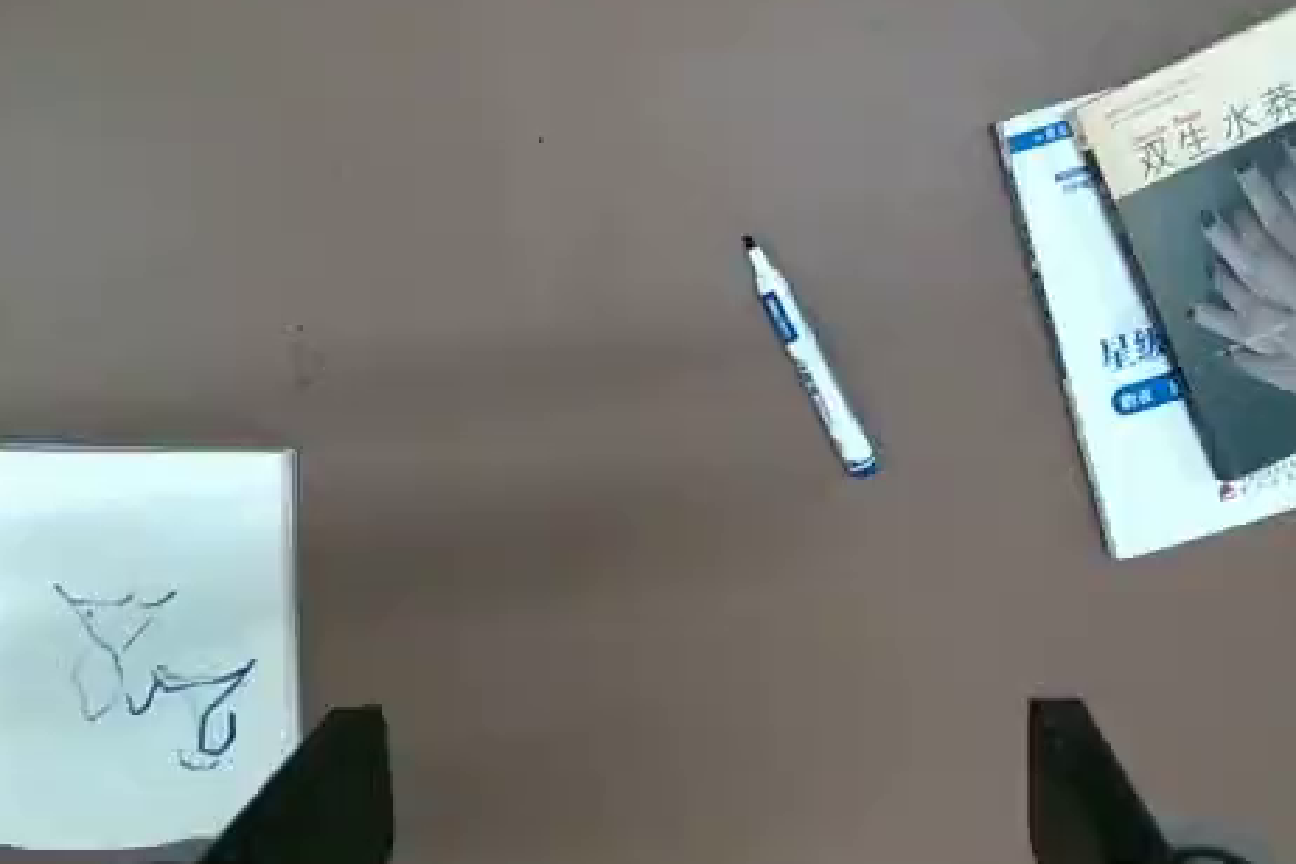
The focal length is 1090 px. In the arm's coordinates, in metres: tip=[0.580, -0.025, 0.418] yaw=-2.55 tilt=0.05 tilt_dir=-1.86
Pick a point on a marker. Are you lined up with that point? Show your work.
Marker: at (795, 335)
Spot straight below the gripper: (734, 366)
Offset right in the image ≈ 0.031 m
Offset up in the image ≈ 0.017 m
Image right, in the arm's axes = (cos(yaw), sin(yaw)) = (cos(-2.55), sin(-2.55)) = (-0.830, -0.558)
Image up, in the arm's axes = (-sin(yaw), cos(yaw)) = (0.558, -0.830)
Move = offset right × image right + offset up × image up = 0.031 × (-0.830, -0.558) + 0.017 × (0.558, -0.830) = (-0.016, -0.031) m
New position = tip + move = (0.580, -0.025) + (-0.016, -0.031) = (0.564, -0.056) m
Length of the move = √((-0.016)² + (-0.031)²) = 0.035 m
Lined up (within 0.02 m)? 0.035 ≥ 0.02, so no
